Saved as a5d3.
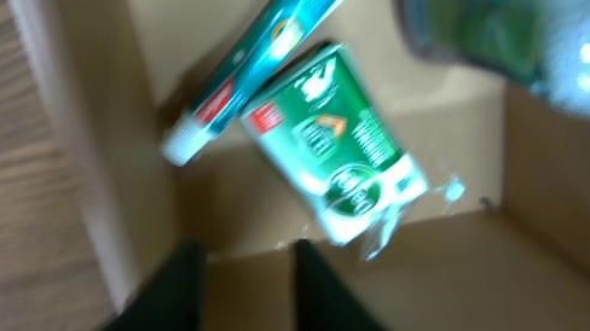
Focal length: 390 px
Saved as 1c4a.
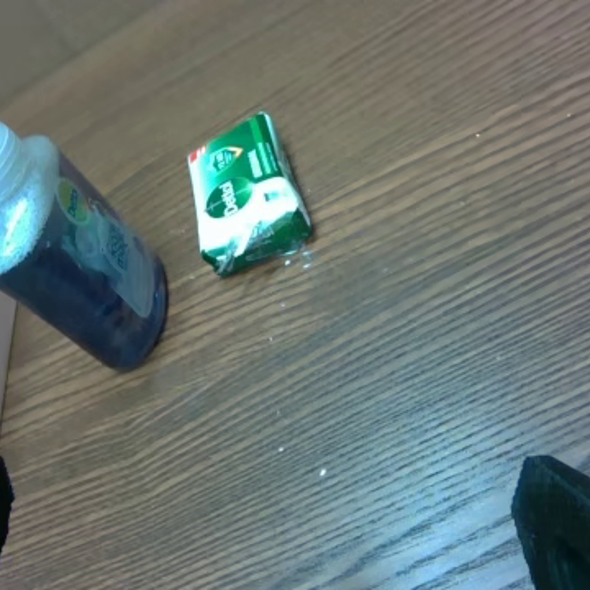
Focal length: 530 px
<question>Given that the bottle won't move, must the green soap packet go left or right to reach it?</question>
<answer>left</answer>
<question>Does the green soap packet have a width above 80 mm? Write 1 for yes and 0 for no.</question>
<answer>0</answer>
